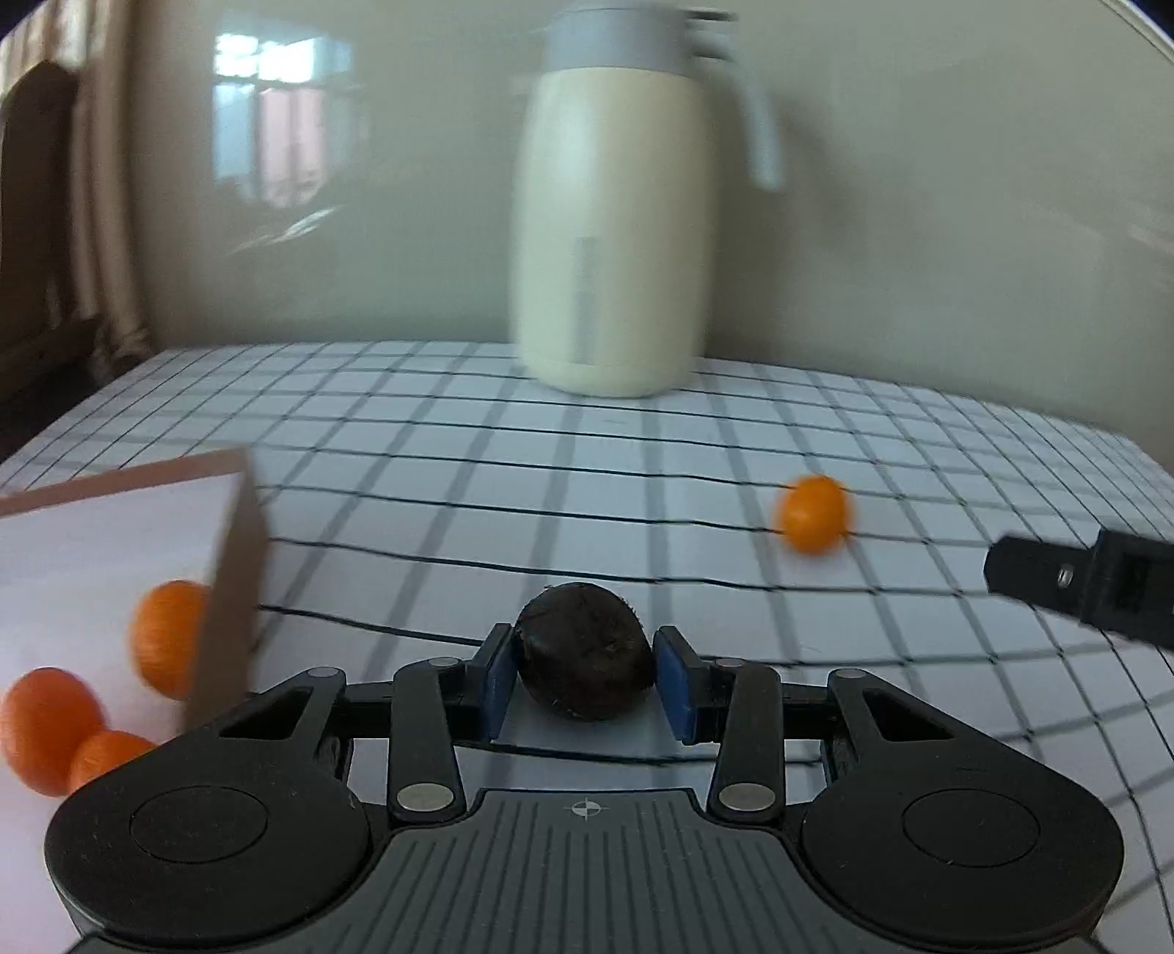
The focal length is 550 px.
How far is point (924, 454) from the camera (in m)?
0.32
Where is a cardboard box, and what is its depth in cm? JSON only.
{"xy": [169, 525], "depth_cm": 18.7}
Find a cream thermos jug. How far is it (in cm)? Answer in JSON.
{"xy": [617, 164], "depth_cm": 27.6}
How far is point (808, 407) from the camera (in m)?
0.37
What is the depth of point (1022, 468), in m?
0.32
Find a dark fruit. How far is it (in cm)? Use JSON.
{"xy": [580, 647], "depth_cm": 13.4}
